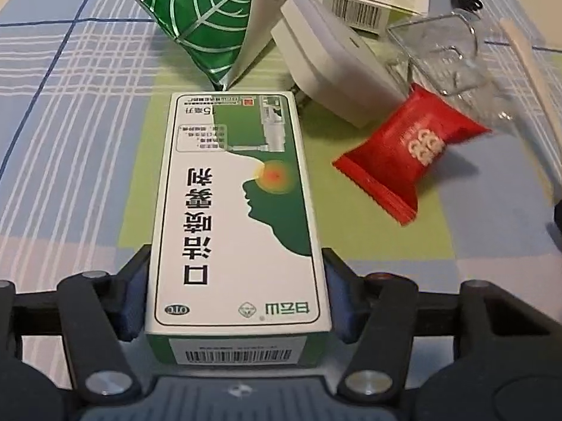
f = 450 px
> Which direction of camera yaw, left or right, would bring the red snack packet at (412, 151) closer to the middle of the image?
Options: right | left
right
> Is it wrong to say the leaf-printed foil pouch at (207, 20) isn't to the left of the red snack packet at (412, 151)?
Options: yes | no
yes
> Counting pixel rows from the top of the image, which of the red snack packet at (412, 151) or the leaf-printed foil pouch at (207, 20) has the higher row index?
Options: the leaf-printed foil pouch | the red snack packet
the red snack packet
